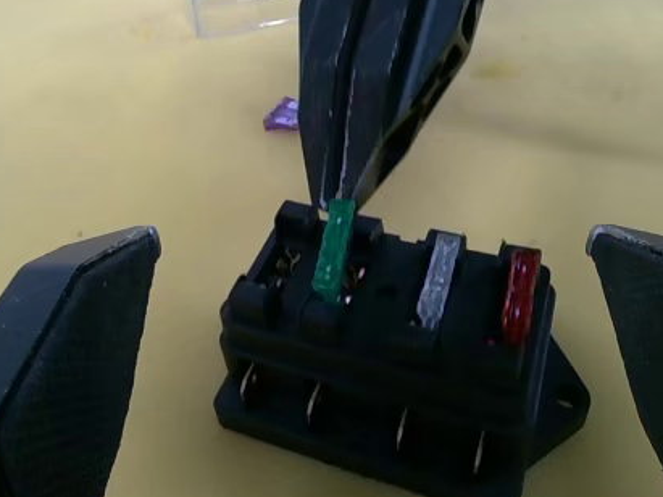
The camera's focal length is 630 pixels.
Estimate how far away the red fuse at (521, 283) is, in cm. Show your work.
Actual size ≈ 1.9 cm
Opposite edges: (511, 344), (527, 249)
Size in pixels = sqrt((527 - 511)^2 + (344 - 249)^2) = 96 px
Depth = focal length * actual size / size in pixels = 630 * 1.9 / 96 = 12.5 cm
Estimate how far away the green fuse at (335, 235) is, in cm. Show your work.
Actual size ≈ 2.0 cm
Opposite edges: (325, 299), (342, 199)
Size in pixels = sqrt((342 - 325)^2 + (299 - 199)^2) = 101 px
Depth = focal length * actual size / size in pixels = 630 * 2.0 / 101 = 12.5 cm
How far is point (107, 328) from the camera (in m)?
0.081
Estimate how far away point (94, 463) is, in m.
0.075
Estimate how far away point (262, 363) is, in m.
0.132
